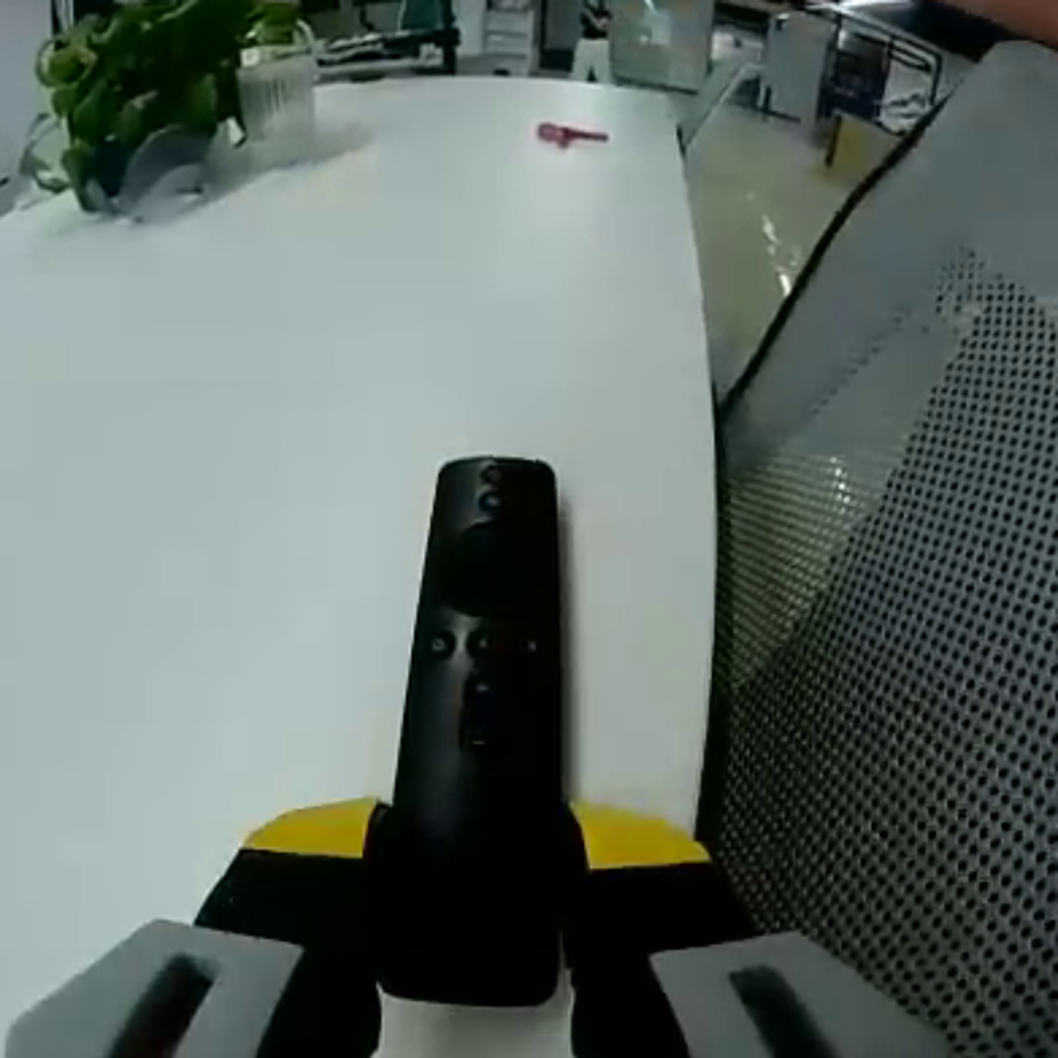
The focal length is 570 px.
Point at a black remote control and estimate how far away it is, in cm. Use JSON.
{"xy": [477, 845], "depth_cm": 10.2}
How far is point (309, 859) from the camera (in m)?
0.08
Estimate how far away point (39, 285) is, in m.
0.36
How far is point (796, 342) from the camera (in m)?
0.19
